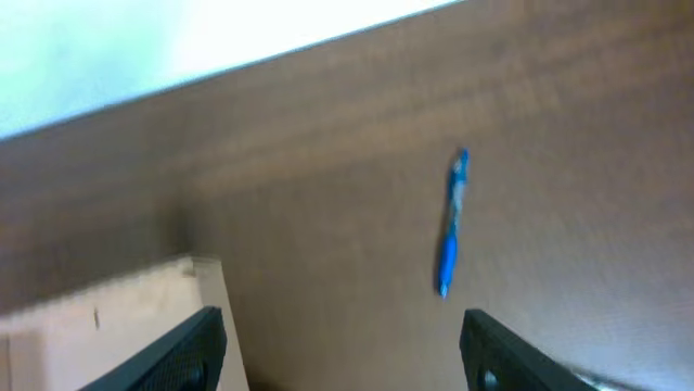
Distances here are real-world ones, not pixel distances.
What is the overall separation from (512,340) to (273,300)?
0.311 meters

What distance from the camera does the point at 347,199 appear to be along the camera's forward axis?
0.363 m

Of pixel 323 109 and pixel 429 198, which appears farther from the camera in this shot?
pixel 323 109

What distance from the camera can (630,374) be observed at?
0.297 meters

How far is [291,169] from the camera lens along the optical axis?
37.8cm

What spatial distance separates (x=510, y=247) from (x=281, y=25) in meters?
0.326

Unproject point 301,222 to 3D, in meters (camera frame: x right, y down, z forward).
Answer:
(-0.043, 0.029, 0.366)

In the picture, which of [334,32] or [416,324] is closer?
[416,324]

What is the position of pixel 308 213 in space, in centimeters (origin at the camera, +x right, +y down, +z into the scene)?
(-3.7, 2.0, 36.6)

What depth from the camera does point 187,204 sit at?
390mm

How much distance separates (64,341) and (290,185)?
0.753ft

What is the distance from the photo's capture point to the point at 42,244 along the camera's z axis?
16.09 inches

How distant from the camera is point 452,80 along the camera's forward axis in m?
0.369

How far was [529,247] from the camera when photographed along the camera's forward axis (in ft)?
1.076

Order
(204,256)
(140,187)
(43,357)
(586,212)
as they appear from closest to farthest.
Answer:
(43,357) → (586,212) → (204,256) → (140,187)

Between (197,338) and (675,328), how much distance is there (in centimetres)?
39.3

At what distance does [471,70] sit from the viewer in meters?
0.368

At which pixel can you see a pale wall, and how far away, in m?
(163, 43), 0.385 m
